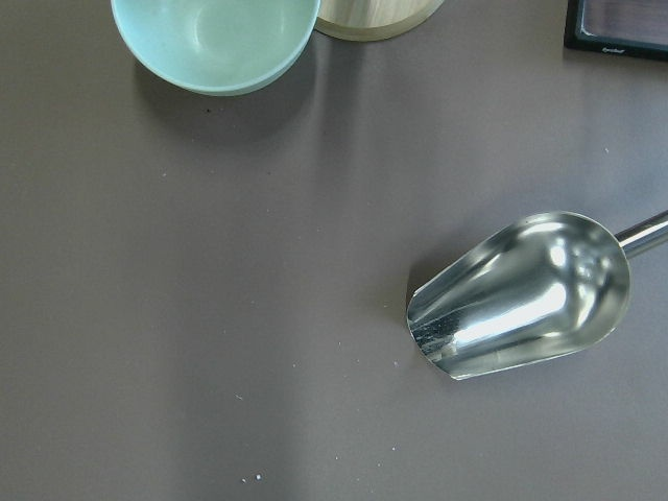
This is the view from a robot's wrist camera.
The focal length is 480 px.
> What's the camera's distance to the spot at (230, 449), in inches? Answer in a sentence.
It's 14 inches away.
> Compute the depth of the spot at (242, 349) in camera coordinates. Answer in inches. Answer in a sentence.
It's roughly 14 inches from the lens.
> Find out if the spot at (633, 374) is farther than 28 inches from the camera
No.
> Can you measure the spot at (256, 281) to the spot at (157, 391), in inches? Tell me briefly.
Around 4 inches.
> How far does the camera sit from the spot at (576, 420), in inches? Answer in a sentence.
It's roughly 14 inches from the lens.
